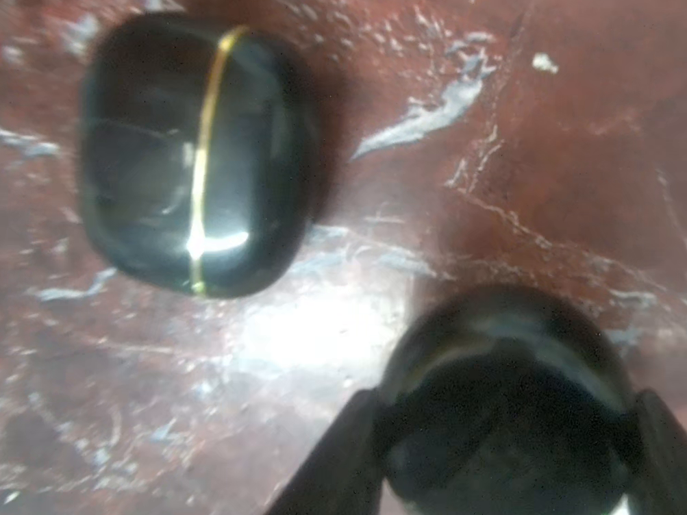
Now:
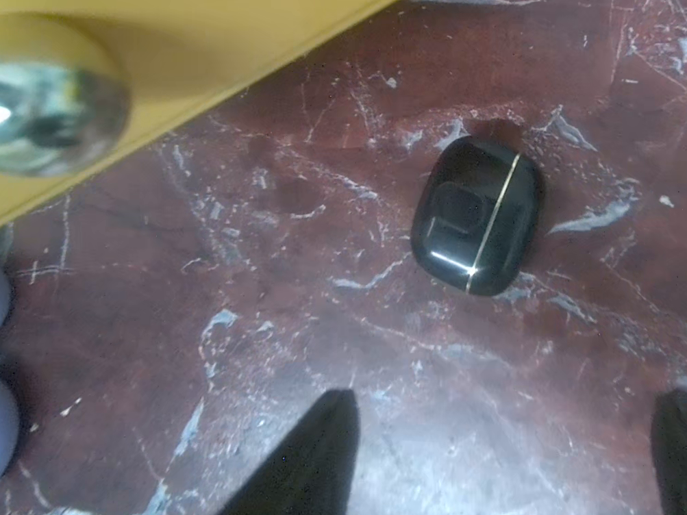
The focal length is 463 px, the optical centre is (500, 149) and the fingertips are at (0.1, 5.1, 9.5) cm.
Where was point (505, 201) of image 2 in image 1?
[218, 131]
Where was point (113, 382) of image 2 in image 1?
out of view
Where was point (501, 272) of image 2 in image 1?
[263, 245]
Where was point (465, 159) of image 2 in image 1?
[127, 71]
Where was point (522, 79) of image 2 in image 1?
out of view
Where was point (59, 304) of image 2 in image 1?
out of view
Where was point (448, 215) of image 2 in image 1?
[124, 178]
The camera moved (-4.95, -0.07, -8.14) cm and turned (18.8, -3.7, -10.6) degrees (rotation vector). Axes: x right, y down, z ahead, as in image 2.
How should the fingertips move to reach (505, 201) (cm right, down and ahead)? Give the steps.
Same point in image 1: (218, 131)
Lens distortion: small
Without the rotation = (218, 131) rotated by (-18.8, 3.7, 10.6) degrees = (246, 234)
Disparity in x = 246 - 505 = -259 px
Pixels from centre = 246 - 500 = -254 px
Depth = (focal length × move right - pixels from centre × move ahead) / disparity = (463 × (-4.95) - (-254) × (-8.14)) / (-259) = (-2291.85 - 2067.56) / (-259) = -4359.41 / (-259) = 16.8 cm
Right of the camera = (x - centre x) × depth / focal length = (505 - 500) × 16.8 / 463 = 0.2 cm
Down from the camera = (y - centre y) × depth / focal length = (201 - 149) × 16.8 / 463 = 1.9 cm
Offset = (right, down, depth) - fingertips = (0.2, 1.9, 16.8) - (0.1, 5.1, 9.5) = (0.1, -3.2, 7.3) cm
If I closed now, would that point be between the fingertips? no
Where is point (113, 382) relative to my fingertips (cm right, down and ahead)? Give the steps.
Same point in image 1: out of view, so can't triangulate
Depth by eye ≈ 19.6 cm
Right of the camera ≈ -16.4 cm
Down from the camera ≈ 9.3 cm
Offset = (right, down, depth) - fingertips = (-16.4, 9.3, 19.6) - (0.1, 5.1, 9.5) = (-16.5, 4.2, 10.1) cm
If I closed now, would that point be between the fingertips? no
